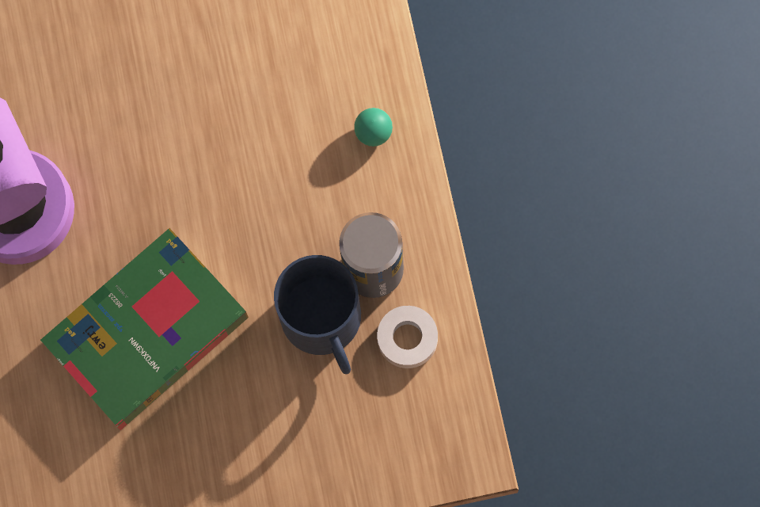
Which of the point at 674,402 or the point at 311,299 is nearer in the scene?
the point at 311,299

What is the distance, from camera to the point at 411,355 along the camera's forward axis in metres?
2.15

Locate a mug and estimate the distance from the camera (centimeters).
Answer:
(318, 306), 217.8 centimeters

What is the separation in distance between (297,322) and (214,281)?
0.330ft

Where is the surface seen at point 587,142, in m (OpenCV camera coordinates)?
(0.315, -0.169, 3.018)

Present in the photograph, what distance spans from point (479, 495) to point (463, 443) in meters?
0.06

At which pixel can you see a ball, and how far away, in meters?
(373, 127), 2.188 meters

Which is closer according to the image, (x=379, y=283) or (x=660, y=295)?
(x=379, y=283)

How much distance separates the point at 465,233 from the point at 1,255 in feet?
3.22

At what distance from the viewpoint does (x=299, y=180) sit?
7.278 ft

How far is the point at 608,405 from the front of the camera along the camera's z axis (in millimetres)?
2918

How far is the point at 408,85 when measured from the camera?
2.24 m

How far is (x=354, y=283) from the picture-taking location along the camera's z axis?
209.1 cm

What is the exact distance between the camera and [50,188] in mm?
2187

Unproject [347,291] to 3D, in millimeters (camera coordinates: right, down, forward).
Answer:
(-35, 41, 2182)

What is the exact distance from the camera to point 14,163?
6.571 feet

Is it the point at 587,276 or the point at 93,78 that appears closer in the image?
the point at 93,78

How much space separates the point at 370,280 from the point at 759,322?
3.361 ft

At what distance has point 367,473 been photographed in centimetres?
213.6
